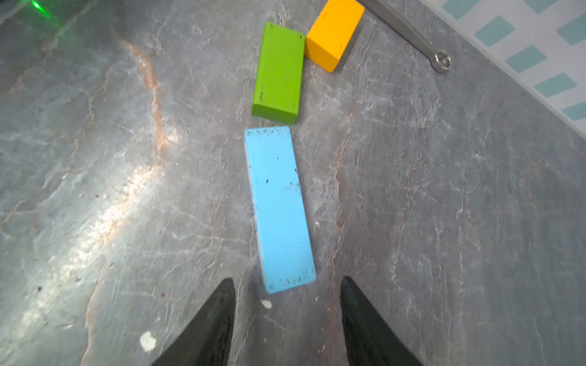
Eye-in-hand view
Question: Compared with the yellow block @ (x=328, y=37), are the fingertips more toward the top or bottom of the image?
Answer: The fingertips are nearer the bottom of the image than the yellow block @ (x=328, y=37).

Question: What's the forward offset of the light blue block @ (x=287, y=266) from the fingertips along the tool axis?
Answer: About 2 centimetres, forward only.

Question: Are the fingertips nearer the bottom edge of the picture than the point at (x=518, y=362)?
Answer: Nope.

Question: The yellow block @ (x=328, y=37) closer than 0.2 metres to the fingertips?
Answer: yep

